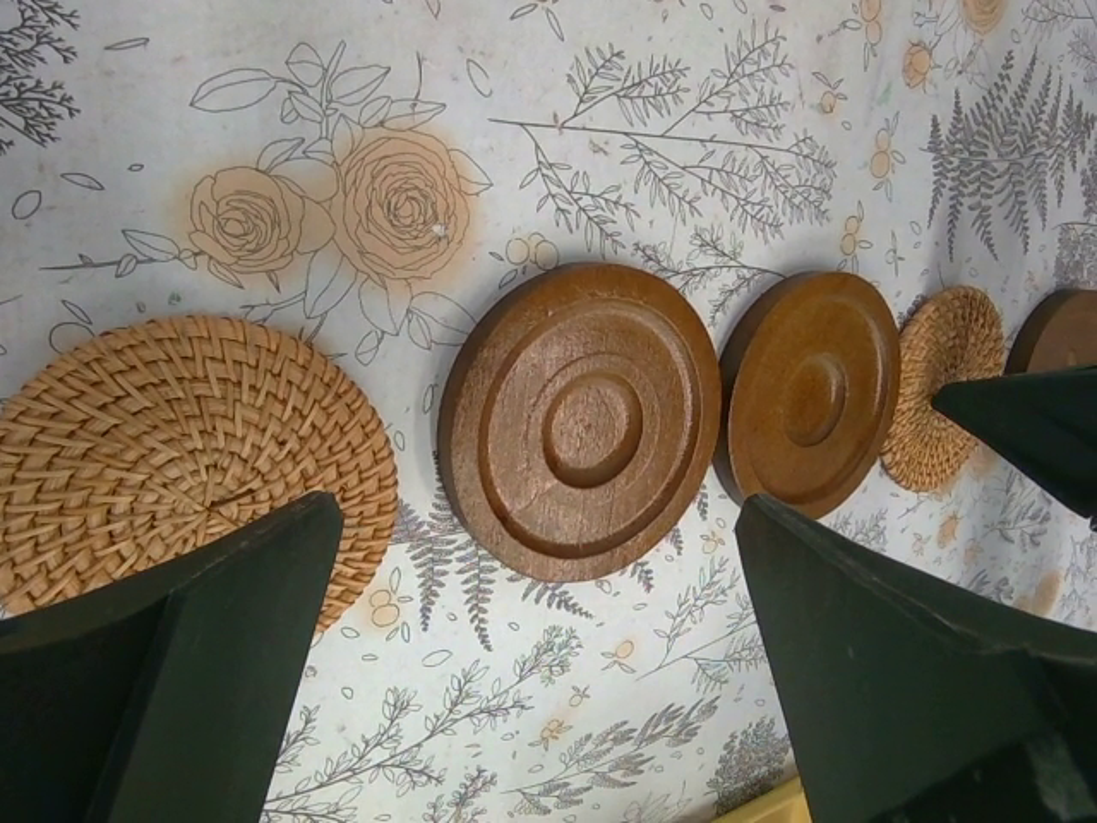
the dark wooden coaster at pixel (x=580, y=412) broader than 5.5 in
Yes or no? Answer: No
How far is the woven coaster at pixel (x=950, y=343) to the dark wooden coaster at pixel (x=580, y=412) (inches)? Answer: 8.7
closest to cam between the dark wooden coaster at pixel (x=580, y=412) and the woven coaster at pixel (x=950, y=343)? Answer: dark wooden coaster
